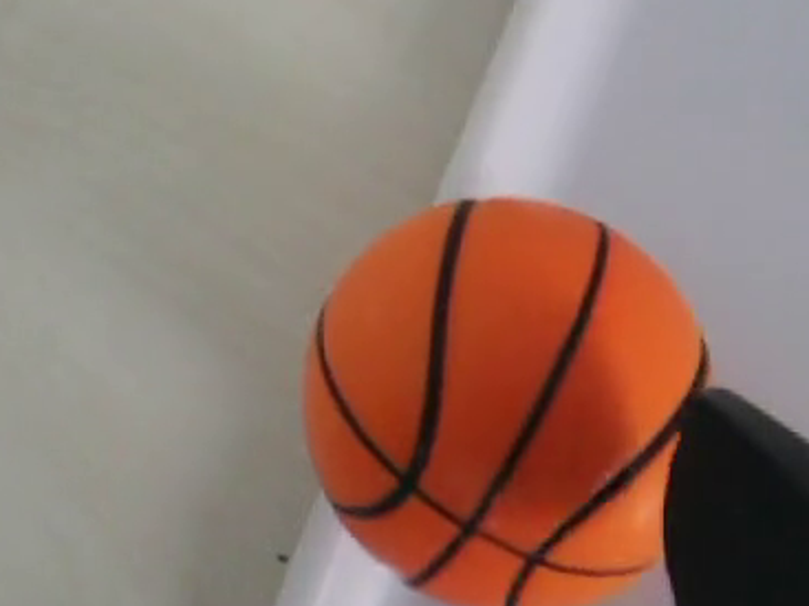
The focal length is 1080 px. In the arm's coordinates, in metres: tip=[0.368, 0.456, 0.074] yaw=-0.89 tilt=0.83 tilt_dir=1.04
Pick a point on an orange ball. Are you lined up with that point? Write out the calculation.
Orange ball: at (501, 397)
Where the gripper would land if lowered vertically: (368, 488)
Error right in the image ≈ 0.018 m
Error up in the image ≈ 0.009 m
Image right, in the arm's axes = (cos(yaw), sin(yaw)) = (cos(-0.89), sin(-0.89)) = (0.629, -0.777)
Image up, in the arm's axes = (-sin(yaw), cos(yaw)) = (0.777, 0.629)
Move = error right × image right + error up × image up = 0.018 × (0.629, -0.777) + 0.009 × (0.777, 0.629) = (0.018, -0.008) m
Goal = tip + move = (0.368, 0.456) + (0.018, -0.008) = (0.386, 0.448) m
Length of the move = √(0.018² + (-0.008)²) = 0.01970 m
Lined up (within 0.02 m)? 0.01970 < 0.02, so yes
